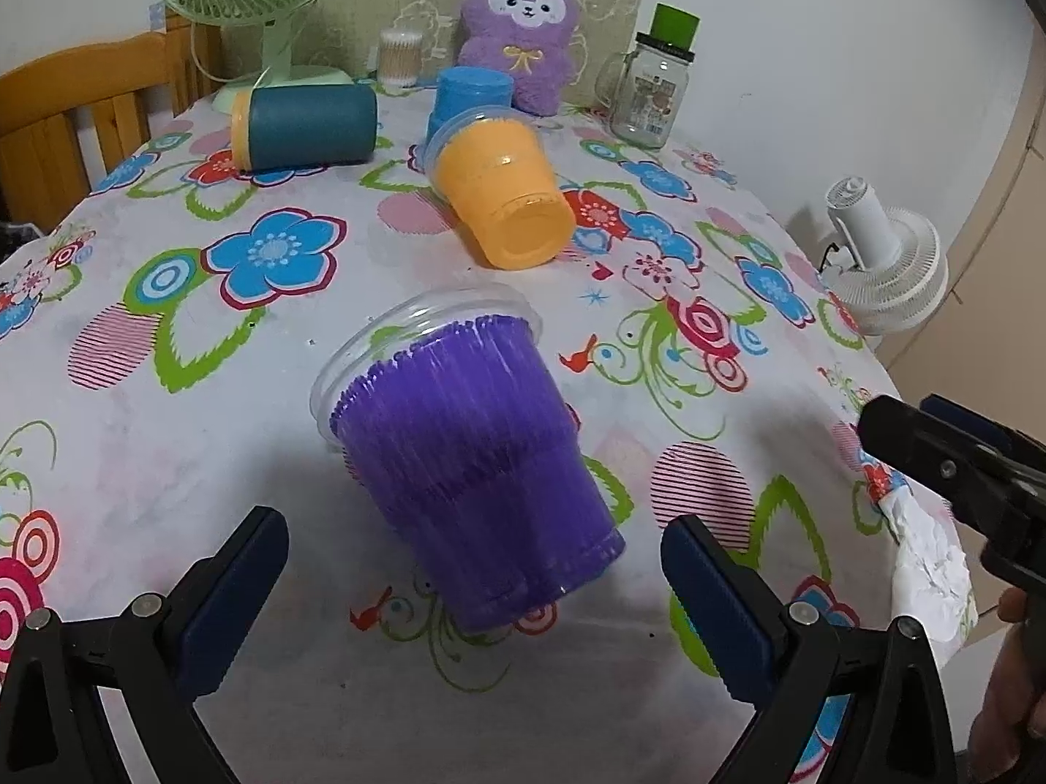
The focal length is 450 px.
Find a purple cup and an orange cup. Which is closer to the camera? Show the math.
Purple cup: pixel (445, 407), depth ≈ 10.5 cm
Orange cup: pixel (486, 159), depth ≈ 22.0 cm
Depths: 10.5 < 22.0
Answer: purple cup
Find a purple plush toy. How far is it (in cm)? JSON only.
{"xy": [522, 8], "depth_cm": 37.6}
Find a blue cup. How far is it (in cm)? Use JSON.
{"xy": [461, 87], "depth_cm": 25.3}
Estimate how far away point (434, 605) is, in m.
0.132
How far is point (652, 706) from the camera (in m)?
0.115
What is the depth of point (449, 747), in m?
0.102
